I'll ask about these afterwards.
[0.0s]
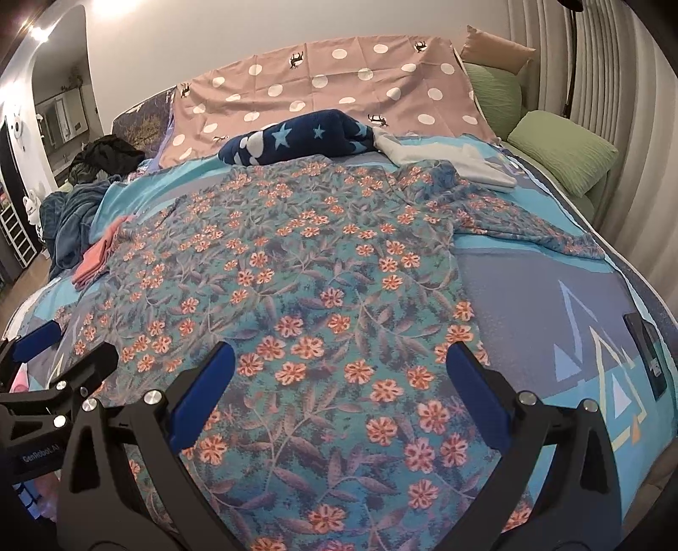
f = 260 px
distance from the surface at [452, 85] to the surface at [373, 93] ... 37.8cm
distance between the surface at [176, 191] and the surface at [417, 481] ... 68.2cm
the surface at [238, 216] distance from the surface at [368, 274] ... 20.9cm
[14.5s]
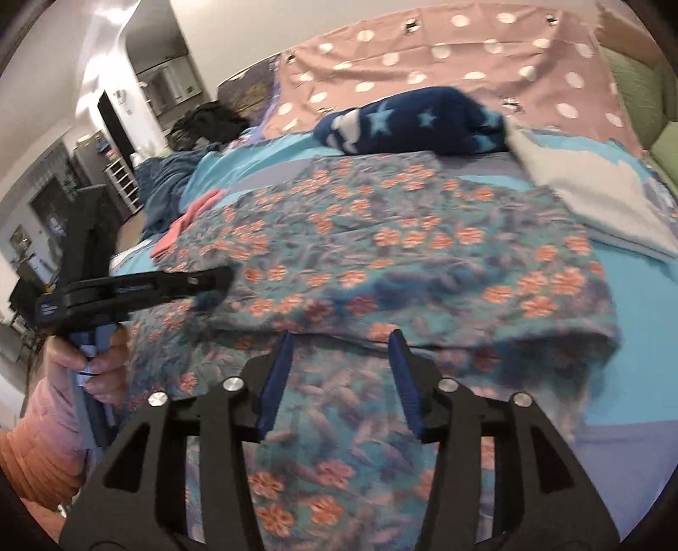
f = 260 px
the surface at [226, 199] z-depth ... 44.5cm
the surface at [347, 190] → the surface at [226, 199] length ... 27.0cm
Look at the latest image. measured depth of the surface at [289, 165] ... 51.0cm
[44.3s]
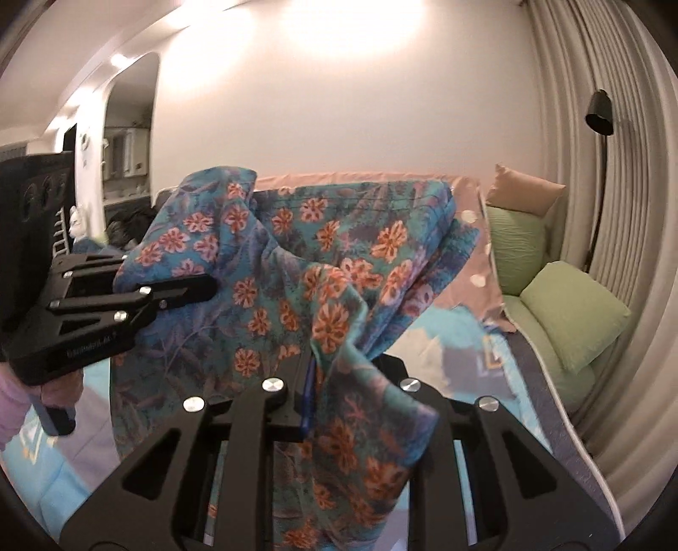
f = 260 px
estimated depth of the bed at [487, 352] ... 55.0cm
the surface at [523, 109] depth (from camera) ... 100.6cm
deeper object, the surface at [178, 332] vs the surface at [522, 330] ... The surface at [522, 330]
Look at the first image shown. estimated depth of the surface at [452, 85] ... 87.7cm
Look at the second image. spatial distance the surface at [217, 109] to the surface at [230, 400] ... 144.2cm
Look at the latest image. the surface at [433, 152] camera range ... 118.7cm
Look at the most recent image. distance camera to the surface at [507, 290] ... 102.5cm
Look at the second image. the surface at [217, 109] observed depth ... 105.4cm
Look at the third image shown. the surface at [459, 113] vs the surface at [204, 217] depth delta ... 95.3cm
